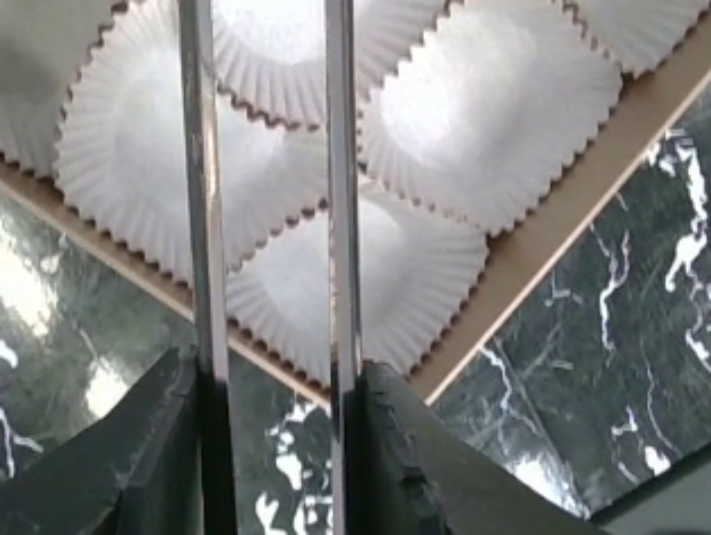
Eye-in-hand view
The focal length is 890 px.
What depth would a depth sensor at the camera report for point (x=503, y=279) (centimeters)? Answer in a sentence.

It's 25.7 centimetres away.

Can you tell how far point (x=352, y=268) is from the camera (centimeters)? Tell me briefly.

Close to 14.7 centimetres.

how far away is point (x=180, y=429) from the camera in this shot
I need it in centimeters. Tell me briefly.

Depth: 10.6 centimetres.

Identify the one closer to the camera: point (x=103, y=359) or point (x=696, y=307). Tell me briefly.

Closer: point (x=103, y=359)

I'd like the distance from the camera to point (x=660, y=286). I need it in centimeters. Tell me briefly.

Roughly 32.6 centimetres from the viewpoint.

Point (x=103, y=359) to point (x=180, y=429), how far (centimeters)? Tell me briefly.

Straight line: 18.8 centimetres.

